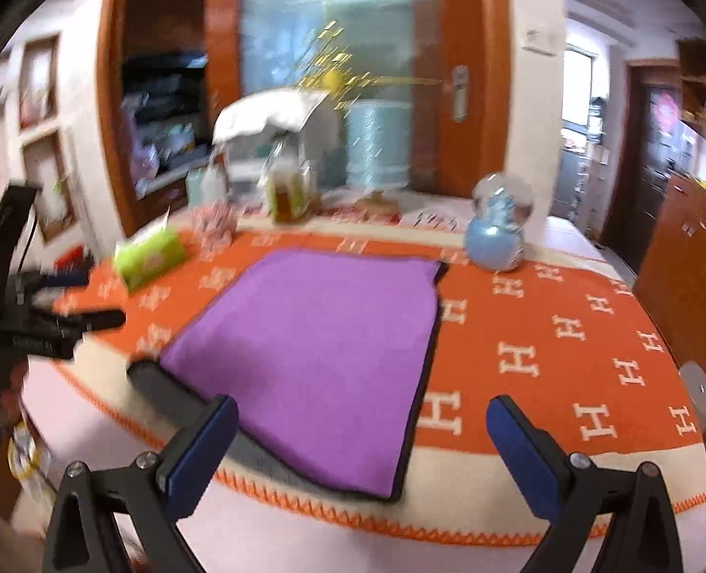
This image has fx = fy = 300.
dist point 299,562 to point 285,282? (in centimeters) A rough figure will do.
34 centimeters

Compared with point 340,488, is point 362,374 farther from the camera? (yes/no)
Yes

Is point 525,99 out past 100 centimeters from the camera? (yes/no)
No

in the picture how much farther away point 285,282 is than point 299,562
(in centimeters) A rough figure will do.
28 centimeters

Farther one, point 557,204 or point 237,188?
Point 557,204

